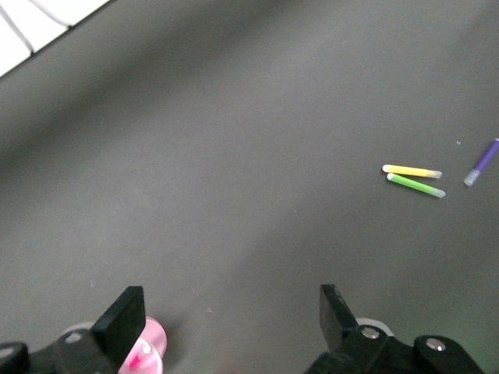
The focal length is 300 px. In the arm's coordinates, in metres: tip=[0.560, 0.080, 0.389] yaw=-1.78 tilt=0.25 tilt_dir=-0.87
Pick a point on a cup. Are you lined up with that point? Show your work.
Cup: pixel (153, 342)
Going straight down, the gripper lands at: (214, 247)
Gap right in the image ≈ -0.093 m
Gap up in the image ≈ -0.132 m
Image right, in the arm's axes = (cos(yaw), sin(yaw)) = (cos(-1.78), sin(-1.78)) = (-0.208, -0.978)
Image up, in the arm's axes = (-sin(yaw), cos(yaw)) = (0.978, -0.208)
Move = gap right × image right + gap up × image up = -0.093 × (-0.208, -0.978) + (-0.132) × (0.978, -0.208) = (-0.110, 0.118) m
Target = tip + move = (0.560, 0.080) + (-0.110, 0.118) = (0.450, 0.198) m
Length of the move = √((-0.110)² + 0.118²) = 0.161 m
Lined up (within 0.02 m)? 0.161 ≥ 0.02, so no
